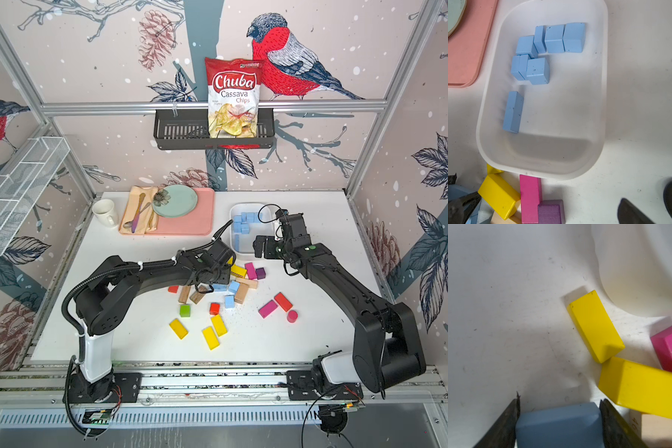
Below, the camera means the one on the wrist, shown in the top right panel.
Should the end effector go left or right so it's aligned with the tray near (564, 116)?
right
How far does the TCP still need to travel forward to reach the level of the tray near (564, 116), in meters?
0.161
